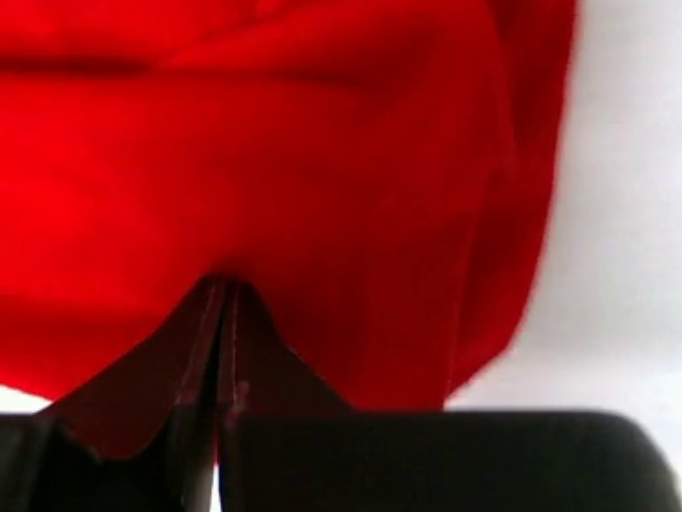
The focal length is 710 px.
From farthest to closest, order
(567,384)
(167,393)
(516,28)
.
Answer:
1. (567,384)
2. (516,28)
3. (167,393)

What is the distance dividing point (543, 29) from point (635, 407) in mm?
98

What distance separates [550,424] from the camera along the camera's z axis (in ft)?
0.12

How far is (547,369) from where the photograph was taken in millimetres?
166

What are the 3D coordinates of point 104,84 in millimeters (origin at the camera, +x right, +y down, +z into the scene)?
(-43, -31, 123)

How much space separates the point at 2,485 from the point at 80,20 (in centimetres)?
10.6

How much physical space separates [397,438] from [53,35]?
4.43 inches

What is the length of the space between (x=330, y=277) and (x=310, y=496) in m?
0.11

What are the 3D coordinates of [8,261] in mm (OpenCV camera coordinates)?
(-75, 1, 152)

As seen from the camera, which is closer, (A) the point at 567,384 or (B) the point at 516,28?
(B) the point at 516,28

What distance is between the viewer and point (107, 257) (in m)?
0.15

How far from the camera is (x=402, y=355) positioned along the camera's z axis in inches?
5.91

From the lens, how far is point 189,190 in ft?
0.44

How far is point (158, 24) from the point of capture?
0.12 meters

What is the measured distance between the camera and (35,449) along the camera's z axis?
0.03 metres

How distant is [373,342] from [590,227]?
47 millimetres

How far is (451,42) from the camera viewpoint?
112mm

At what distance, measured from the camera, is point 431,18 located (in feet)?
0.36

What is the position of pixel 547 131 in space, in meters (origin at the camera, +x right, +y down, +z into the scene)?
(0.035, -0.021, 0.124)

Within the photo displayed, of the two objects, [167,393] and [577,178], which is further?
[577,178]

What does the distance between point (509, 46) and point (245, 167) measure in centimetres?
5.0

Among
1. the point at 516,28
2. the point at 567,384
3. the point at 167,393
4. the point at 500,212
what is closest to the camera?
the point at 167,393

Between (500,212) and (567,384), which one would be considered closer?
(500,212)
